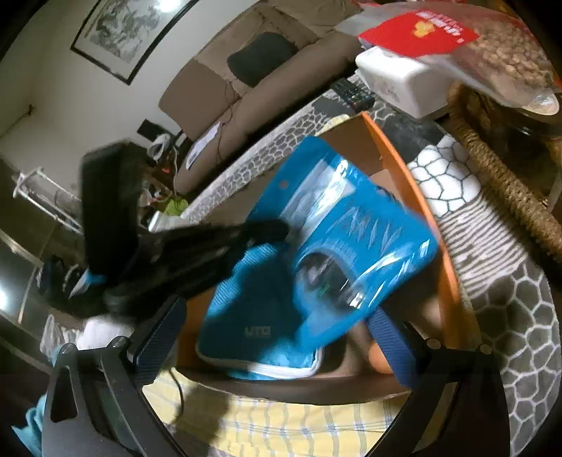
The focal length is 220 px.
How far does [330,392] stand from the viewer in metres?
0.124

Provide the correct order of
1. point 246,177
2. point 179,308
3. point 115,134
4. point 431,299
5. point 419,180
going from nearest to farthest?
point 179,308 < point 431,299 < point 419,180 < point 246,177 < point 115,134

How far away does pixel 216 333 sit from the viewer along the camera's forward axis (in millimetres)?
240

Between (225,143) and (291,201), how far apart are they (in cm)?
100.3

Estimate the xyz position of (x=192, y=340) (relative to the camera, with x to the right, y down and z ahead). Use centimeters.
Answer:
(-11.2, 14.4, 25.0)

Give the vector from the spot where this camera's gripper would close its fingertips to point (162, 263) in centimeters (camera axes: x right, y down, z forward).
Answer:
(-7.2, -1.8, -0.7)

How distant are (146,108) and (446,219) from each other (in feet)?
6.961

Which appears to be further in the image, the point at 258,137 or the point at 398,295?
the point at 258,137

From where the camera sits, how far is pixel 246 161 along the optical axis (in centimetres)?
58.5

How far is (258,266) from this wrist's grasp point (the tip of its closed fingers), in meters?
0.126

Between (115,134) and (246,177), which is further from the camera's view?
(115,134)

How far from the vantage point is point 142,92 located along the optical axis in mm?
1309

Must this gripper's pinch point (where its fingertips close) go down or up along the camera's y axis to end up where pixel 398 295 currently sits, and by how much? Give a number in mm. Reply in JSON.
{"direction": "down", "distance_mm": 22}

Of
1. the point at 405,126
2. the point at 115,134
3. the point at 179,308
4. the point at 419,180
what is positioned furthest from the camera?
the point at 115,134

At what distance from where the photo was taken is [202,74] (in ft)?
3.785

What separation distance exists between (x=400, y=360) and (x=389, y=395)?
0.040 metres

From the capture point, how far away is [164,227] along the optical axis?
0.335m

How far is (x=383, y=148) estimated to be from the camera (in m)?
0.176

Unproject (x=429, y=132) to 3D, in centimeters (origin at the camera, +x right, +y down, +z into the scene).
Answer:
(20.8, -13.7, 21.5)

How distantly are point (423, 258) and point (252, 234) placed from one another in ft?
0.388

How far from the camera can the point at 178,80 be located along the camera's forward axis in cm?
119.7

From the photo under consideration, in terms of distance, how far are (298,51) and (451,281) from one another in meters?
1.451

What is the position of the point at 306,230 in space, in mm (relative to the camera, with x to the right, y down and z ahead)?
(24, -3, 170)

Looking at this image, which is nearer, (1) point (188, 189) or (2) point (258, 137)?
(2) point (258, 137)

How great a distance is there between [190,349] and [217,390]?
0.101 m

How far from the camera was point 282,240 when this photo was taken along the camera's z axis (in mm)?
187

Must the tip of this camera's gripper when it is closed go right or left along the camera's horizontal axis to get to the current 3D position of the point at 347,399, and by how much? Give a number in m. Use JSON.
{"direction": "right", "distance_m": 0.043}
